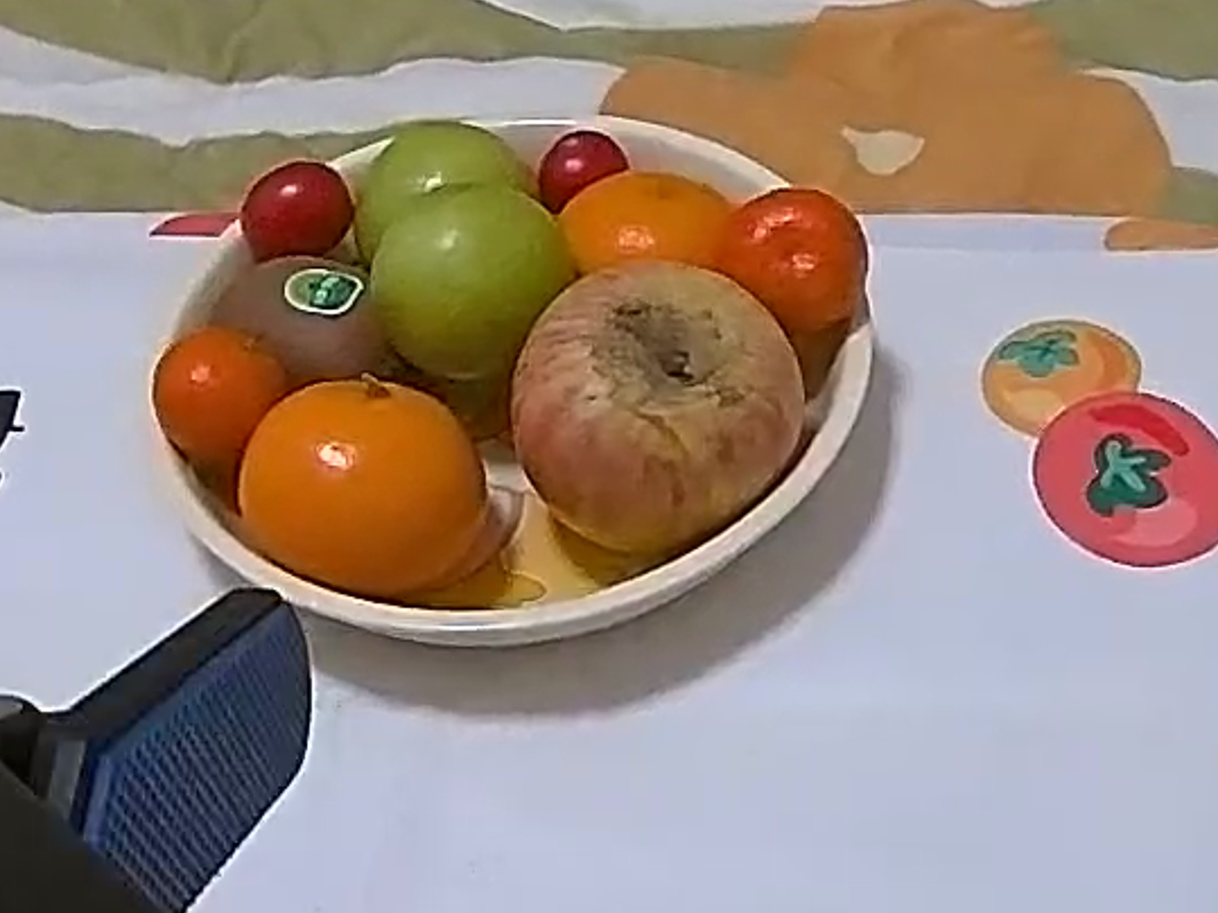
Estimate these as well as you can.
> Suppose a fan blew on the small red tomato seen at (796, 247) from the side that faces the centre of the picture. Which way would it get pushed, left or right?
Right.
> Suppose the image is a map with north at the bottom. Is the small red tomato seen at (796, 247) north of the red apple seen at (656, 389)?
No.
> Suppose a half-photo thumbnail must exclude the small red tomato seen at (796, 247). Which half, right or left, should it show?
Left.
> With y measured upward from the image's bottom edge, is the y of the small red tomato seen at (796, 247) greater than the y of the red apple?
Yes.
